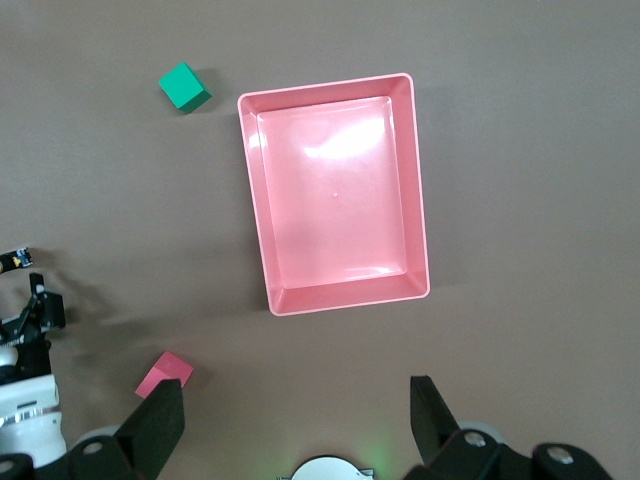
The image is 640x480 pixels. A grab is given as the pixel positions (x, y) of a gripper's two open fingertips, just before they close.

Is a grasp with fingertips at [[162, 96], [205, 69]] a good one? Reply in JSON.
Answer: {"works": true}

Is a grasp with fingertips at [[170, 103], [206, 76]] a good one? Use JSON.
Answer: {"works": true}

